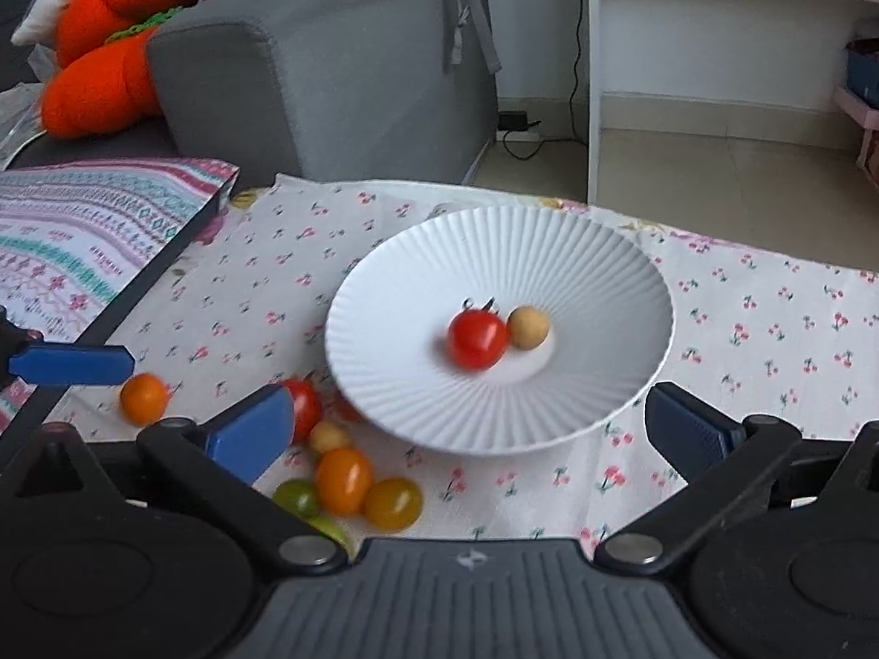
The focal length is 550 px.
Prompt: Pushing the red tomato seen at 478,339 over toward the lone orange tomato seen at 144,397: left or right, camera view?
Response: left

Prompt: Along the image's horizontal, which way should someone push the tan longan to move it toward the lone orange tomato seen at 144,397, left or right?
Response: left

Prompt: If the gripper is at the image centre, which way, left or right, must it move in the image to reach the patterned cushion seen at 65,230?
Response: left

